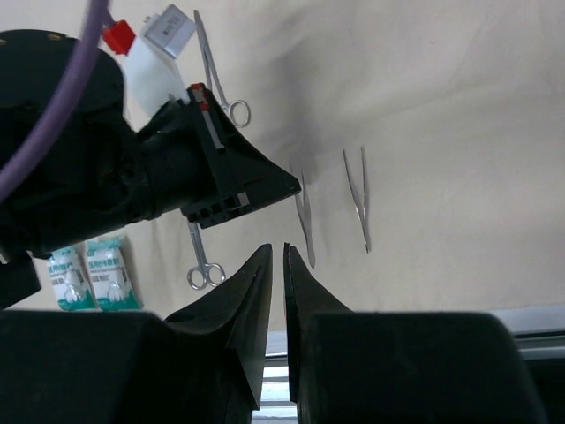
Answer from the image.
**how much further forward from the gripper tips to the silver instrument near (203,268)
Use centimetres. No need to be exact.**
13 centimetres.

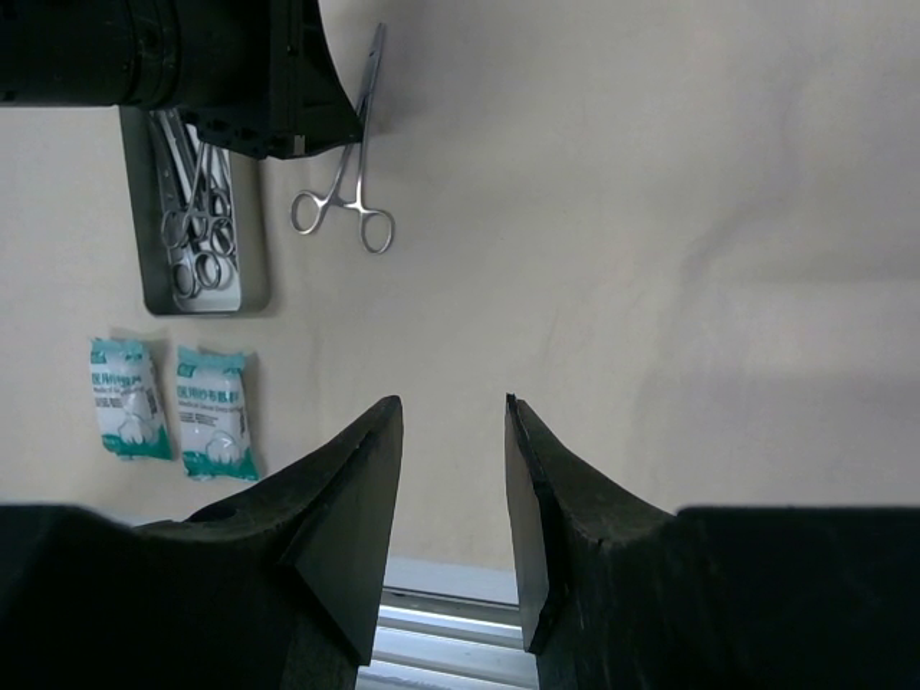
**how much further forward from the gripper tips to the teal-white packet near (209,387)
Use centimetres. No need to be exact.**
15 centimetres.

